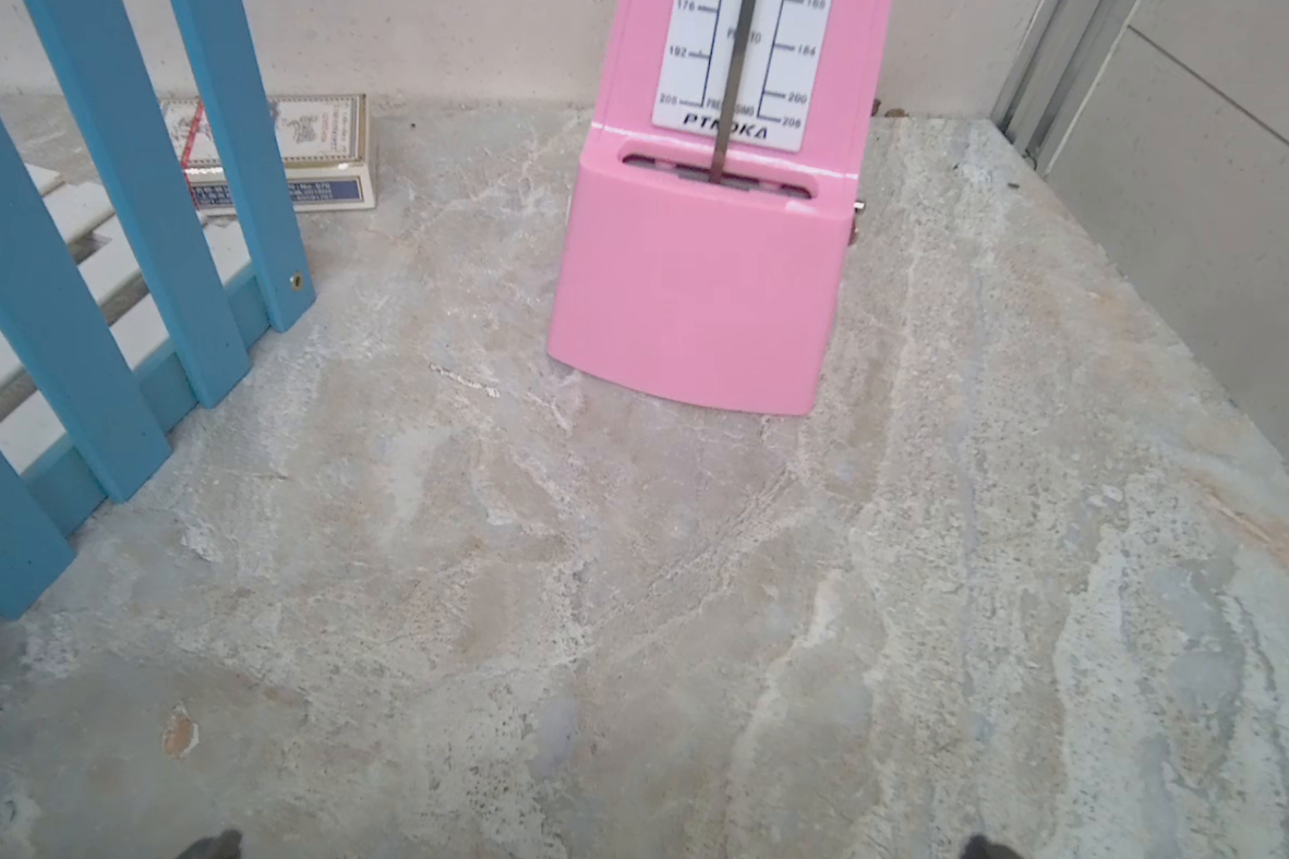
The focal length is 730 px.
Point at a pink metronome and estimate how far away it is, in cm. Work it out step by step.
Pixel: (717, 183)
Opposite edges: (608, 49), (872, 94)
Size in the image = √((872 - 608)² + (94 - 49)²) = 268 px
Physical size ≈ 7.1 cm
Depth = focal length × physical size / size in the image = 730 × 7.1 / 268 = 19.3 cm
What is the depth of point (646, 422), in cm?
23.9
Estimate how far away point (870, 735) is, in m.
0.18
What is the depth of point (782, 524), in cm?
21.7
